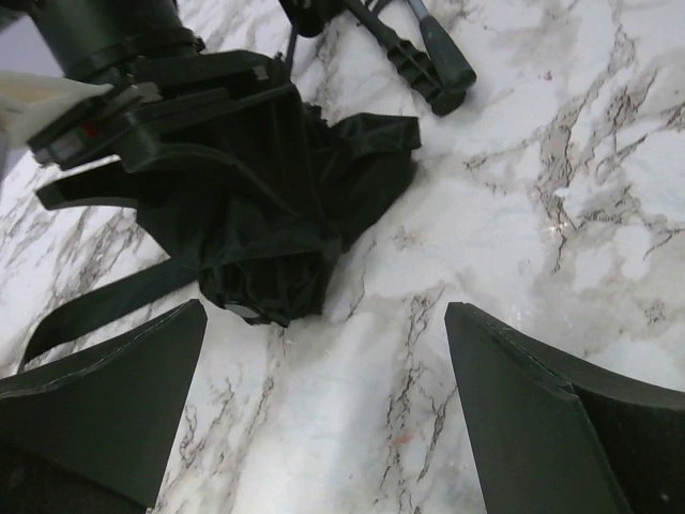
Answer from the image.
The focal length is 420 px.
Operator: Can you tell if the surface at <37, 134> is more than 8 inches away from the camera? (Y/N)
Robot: N.
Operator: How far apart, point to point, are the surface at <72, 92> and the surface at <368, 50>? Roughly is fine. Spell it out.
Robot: Ten inches.
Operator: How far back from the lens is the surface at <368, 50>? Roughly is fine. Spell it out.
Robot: Thirteen inches.
